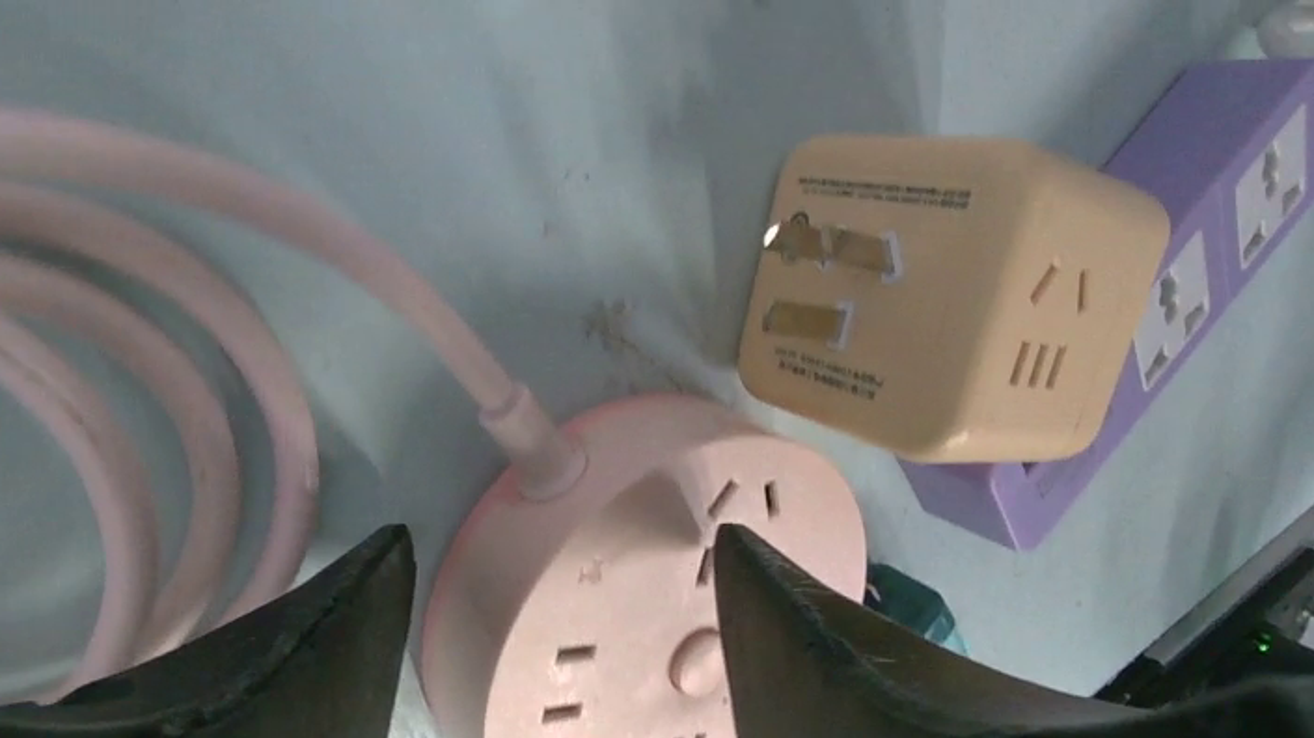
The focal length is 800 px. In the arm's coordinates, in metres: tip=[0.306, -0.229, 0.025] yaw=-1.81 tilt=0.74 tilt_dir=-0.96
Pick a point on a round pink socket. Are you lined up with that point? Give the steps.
Round pink socket: pixel (655, 634)
Going straight down, the gripper lands at: (560, 544)
Error right in the image ≈ 0.015 m
Error up in the image ≈ -0.020 m
Image right, in the arm's axes = (cos(yaw), sin(yaw)) = (cos(-1.81), sin(-1.81)) = (-0.237, -0.972)
Image up, in the arm's axes = (-sin(yaw), cos(yaw)) = (0.972, -0.237)
Move = error right × image right + error up × image up = 0.015 × (-0.237, -0.972) + (-0.020) × (0.972, -0.237) = (-0.023, -0.010) m
Target = tip + move = (0.306, -0.229) + (-0.023, -0.010) = (0.283, -0.239) m
Distance to move = √((-0.023)² + (-0.010)²) = 0.025 m
Lined up (within 0.02 m)? 0.025 ≥ 0.02, so no
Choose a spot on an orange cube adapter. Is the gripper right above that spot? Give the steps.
Orange cube adapter: pixel (953, 299)
Going straight down, the gripper lands at: (560, 544)
Error right in the image ≈ 0.060 m
Error up in the image ≈ 0.045 m
Image right, in the arm's axes = (cos(yaw), sin(yaw)) = (cos(-1.81), sin(-1.81)) = (-0.237, -0.972)
Image up, in the arm's axes = (-sin(yaw), cos(yaw)) = (0.972, -0.237)
Move = error right × image right + error up × image up = 0.060 × (-0.237, -0.972) + 0.045 × (0.972, -0.237) = (0.030, -0.069) m
Target = tip + move = (0.306, -0.229) + (0.030, -0.069) = (0.336, -0.298) m
Distance to move = √(0.030² + (-0.069)²) = 0.075 m
Lined up (within 0.02 m)? 0.075 ≥ 0.02, so no
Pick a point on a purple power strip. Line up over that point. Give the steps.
Purple power strip: pixel (1223, 261)
Going straight down, the gripper lands at: (560, 544)
Error right in the image ≈ 0.212 m
Error up in the image ≈ 0.040 m
Image right, in the arm's axes = (cos(yaw), sin(yaw)) = (cos(-1.81), sin(-1.81)) = (-0.237, -0.972)
Image up, in the arm's axes = (-sin(yaw), cos(yaw)) = (0.972, -0.237)
Move = error right × image right + error up × image up = 0.212 × (-0.237, -0.972) + 0.040 × (0.972, -0.237) = (-0.011, -0.216) m
Target = tip + move = (0.306, -0.229) + (-0.011, -0.216) = (0.295, -0.445) m
Distance to move = √((-0.011)² + (-0.216)²) = 0.216 m
Lined up already (within 0.02 m)? 0.216 ≥ 0.02, so no
